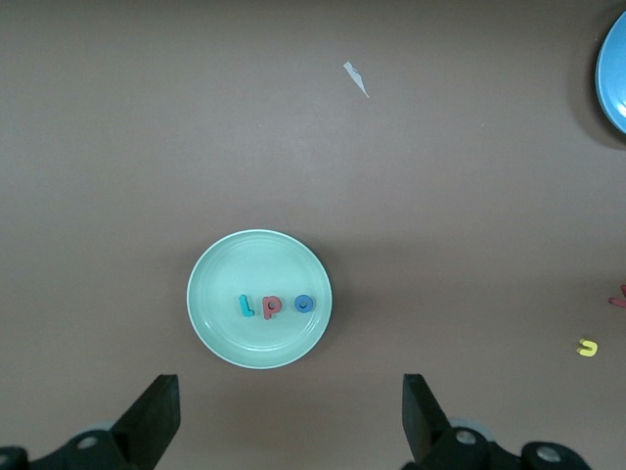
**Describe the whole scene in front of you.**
A mint-green plate holding three small colourful letters sits on a plain greyish-brown surface. A yellow piece and part of a red one lie off to the right, a blue dish is partly visible at the upper right, and a small white scrap lies near the top. Your two dark gripper fingers show along the bottom edge.

**which way to nudge the arm for the green plate at <220, 268>, left or right**
Left

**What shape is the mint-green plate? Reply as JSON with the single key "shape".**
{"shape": "round"}

**Sighting down the gripper, is the spot at <275, 305> within 4 cm of that line? Return a boolean.**
False

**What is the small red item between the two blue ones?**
It is a letter P.

